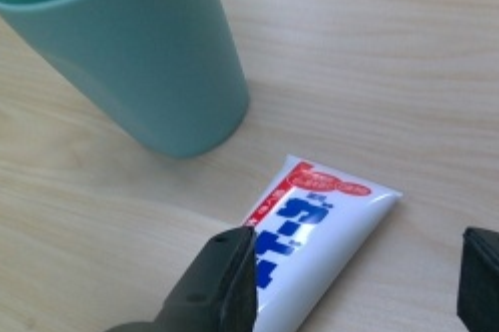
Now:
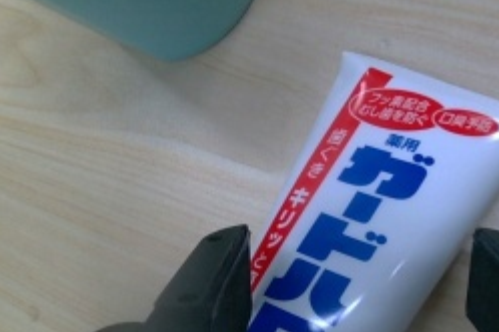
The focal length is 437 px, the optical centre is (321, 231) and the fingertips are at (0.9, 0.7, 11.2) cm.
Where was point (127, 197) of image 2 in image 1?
[130, 240]
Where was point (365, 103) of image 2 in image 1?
[297, 177]
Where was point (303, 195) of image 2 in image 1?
[254, 221]
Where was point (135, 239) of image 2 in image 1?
[130, 268]
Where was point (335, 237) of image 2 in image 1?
[270, 243]
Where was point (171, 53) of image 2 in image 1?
[180, 151]
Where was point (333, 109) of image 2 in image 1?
[278, 180]
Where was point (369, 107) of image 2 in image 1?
[299, 179]
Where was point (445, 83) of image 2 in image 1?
[344, 172]
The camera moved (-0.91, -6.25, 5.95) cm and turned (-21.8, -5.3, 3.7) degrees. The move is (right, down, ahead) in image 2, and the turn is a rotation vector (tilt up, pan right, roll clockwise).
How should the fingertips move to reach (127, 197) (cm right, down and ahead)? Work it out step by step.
Match in image 1: (130, 240)
Lens distortion: small
Corrected for the turn = (130, 240) rotated by (21.8, 5.3, -3.7) degrees = (162, 81)
Disparity in y = 81 − 197 = -116 px
Pixels from centre = 81 − 231 = -150 px
Depth = (focal length × move down − pixels from centre × move ahead) / disparity = (437 × (-6.25) − (-150) × 5.95) / (-116) = (-2731.25 − (-892.5)) / (-116) = -1838.75 / (-116) = 15.9 cm
Right of the camera = (x − centre x) × depth / focal length = (127 − 321) × 15.9 / 437 = -7.1 cm
Down from the camera = (y − centre y) × depth / focal length = (197 − 231) × 15.9 / 437 = -1.2 cm
From the fingertips = (right, down, depth) − fingertips = (-7.1, -1.2, 15.9) − (0.9, 0.7, 11.2) = (-8.0, -1.9, 4.7) cm
Would the fingertips close on that exact spot? no
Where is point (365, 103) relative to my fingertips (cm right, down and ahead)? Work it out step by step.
Match in image 1: (297, 177)
Lens distortion: small
Corrected for the turn = (297, 177) rotated by (21.8, 5.3, -3.7) degrees = (328, -9)
Disparity in y = -9 − 103 = -112 px
Pixels from centre = -9 − 231 = -240 px
Depth = (focal length × move down − pixels from centre × move ahead) / disparity = (437 × (-6.25) − (-240) × 5.95) / (-112) = (-2731.25 − (-1428)) / (-112) = -1303.25 / (-112) = 11.6 cm
Right of the camera = (x − centre x) × depth / focal length = (365 − 321) × 11.6 / 437 = 1.2 cm
Down from the camera = (y − centre y) × depth / focal length = (103 − 231) × 11.6 / 437 = -3.4 cm
From the fingertips = (right, down, depth) − fingertips = (1.2, -3.4, 11.6) − (0.9, 0.7, 11.2) = (0.3, -4.1, 0.4) cm
Would the fingertips close on that exact spot? no
